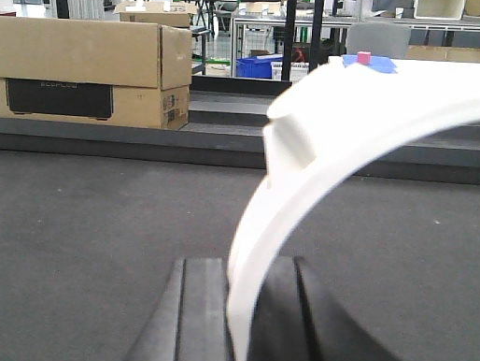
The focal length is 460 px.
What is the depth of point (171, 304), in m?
0.090
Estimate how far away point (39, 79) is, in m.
1.030
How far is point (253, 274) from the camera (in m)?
0.084
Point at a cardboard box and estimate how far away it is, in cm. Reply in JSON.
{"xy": [115, 73], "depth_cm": 99.2}
